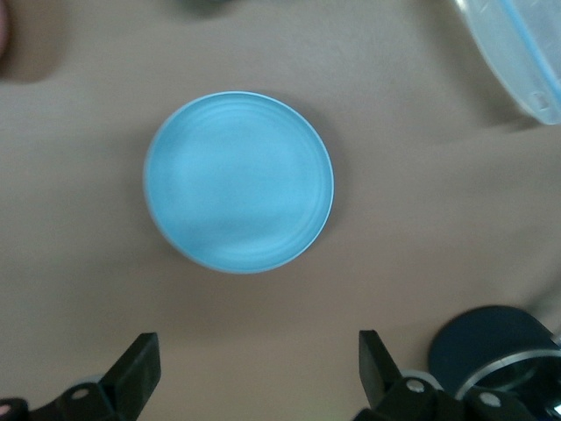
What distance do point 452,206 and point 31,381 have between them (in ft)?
2.011

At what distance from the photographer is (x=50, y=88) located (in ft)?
1.121

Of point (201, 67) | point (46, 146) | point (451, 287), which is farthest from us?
point (451, 287)

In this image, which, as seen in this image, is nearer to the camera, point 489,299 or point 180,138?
point 180,138

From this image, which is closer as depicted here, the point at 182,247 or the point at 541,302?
the point at 182,247

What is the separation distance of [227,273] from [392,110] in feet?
0.862

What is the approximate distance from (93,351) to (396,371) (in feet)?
1.561

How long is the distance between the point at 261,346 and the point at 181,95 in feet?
1.078

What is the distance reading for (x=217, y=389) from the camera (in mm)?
483

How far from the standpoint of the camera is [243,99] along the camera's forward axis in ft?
1.107

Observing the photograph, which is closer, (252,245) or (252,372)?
(252,245)

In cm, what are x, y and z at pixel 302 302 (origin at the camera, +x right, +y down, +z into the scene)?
(2.6, 11.4, 42.9)

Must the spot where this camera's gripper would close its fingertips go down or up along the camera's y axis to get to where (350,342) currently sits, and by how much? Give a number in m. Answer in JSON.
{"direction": "down", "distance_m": 0.115}

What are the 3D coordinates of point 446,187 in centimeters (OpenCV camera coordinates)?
(18.2, -2.7, 37.5)

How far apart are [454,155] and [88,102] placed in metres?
0.388

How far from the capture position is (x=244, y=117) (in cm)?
34.5

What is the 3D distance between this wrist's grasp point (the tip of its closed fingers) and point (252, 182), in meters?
0.226

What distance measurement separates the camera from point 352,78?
13.24 inches

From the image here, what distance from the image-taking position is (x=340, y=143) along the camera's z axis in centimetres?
35.9

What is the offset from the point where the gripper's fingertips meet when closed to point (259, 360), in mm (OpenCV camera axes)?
(-20, 145, 300)

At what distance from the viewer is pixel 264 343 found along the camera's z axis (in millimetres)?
453

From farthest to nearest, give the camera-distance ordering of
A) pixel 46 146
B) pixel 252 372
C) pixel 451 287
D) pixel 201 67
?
pixel 252 372
pixel 451 287
pixel 46 146
pixel 201 67

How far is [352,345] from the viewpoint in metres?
0.454

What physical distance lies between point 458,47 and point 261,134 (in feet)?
0.684

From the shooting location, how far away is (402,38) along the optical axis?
322 mm

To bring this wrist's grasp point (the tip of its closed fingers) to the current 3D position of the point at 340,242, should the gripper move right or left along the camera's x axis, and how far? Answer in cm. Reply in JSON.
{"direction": "right", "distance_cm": 7.9}

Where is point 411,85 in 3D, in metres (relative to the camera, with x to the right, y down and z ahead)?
(0.129, -0.127, 0.338)
